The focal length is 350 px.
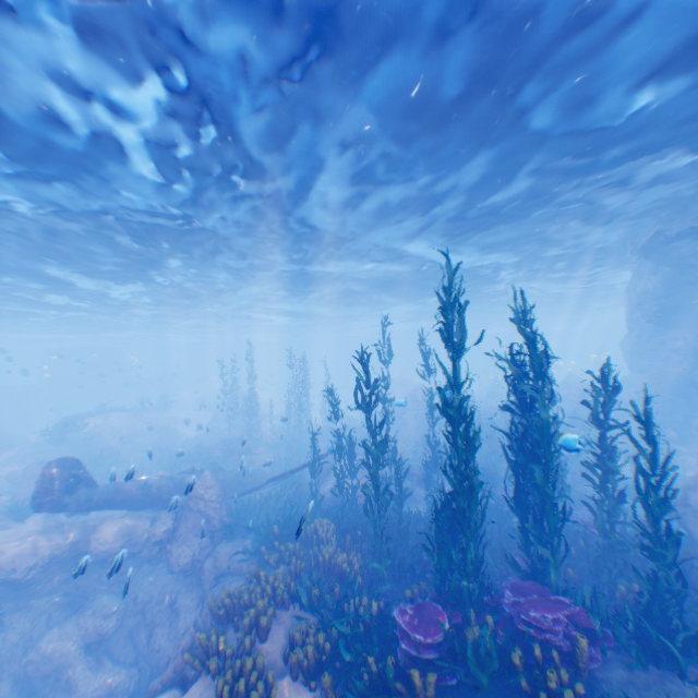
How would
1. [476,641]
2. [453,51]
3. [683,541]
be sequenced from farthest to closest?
[683,541], [453,51], [476,641]

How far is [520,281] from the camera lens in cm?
2844

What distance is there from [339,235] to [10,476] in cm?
2455

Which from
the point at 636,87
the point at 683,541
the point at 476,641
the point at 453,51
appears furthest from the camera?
the point at 683,541

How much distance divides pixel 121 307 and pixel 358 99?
30906mm

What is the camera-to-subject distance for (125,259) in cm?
1861

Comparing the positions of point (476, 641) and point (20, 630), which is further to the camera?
point (20, 630)

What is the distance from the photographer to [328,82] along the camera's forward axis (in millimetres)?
7703

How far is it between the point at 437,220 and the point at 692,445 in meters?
18.6

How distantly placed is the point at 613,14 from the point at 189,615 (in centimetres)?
1940

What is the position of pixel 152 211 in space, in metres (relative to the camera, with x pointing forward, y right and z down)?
(13.34, -7.52, -5.27)

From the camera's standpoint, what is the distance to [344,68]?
24.1ft

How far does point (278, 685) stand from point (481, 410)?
98.3ft

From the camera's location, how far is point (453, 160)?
10922 millimetres

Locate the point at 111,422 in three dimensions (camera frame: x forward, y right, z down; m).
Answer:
(28.53, -19.39, 6.02)

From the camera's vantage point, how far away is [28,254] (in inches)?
682

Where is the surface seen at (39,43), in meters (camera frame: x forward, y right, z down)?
(6.51, -5.77, -5.70)

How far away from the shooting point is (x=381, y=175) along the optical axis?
11547mm

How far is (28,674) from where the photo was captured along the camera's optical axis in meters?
12.1

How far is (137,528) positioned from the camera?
1359cm

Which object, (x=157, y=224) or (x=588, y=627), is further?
(x=157, y=224)

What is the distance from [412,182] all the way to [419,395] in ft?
66.9
